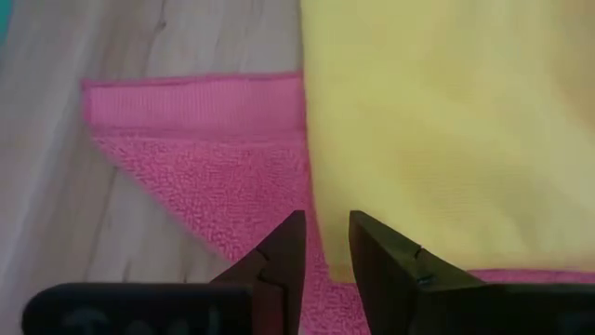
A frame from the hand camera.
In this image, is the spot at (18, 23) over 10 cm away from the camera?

yep

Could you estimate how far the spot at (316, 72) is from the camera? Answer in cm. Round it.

Looks like 15 cm.

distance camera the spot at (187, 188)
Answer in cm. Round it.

That's 14 cm.

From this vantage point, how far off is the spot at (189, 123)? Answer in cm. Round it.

Its depth is about 15 cm.

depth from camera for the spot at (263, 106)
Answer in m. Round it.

Maybe 0.15 m.

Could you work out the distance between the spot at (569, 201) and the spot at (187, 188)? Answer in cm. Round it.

That's roughly 18 cm.

